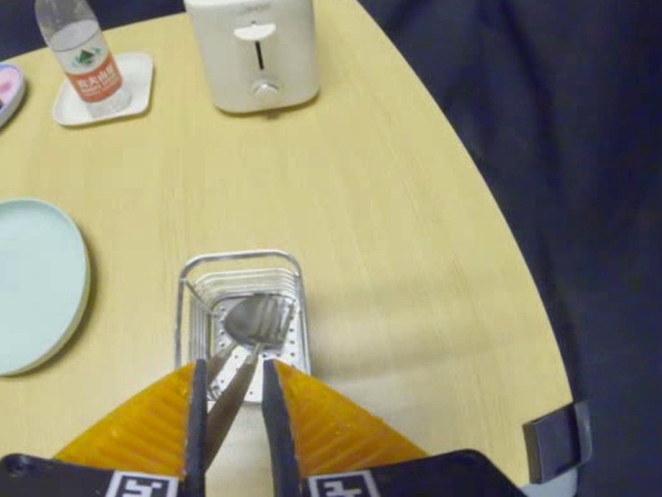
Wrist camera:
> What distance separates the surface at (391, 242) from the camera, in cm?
Estimated at 37.6 cm.
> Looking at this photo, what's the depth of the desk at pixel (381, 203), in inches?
Approximately 15.6 in.
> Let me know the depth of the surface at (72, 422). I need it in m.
Depth: 0.270 m.
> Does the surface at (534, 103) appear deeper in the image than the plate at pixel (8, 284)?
yes
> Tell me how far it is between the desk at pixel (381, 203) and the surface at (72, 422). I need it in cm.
Estimated: 35.9 cm.
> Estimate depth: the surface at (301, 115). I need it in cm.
Looks like 45.2 cm.
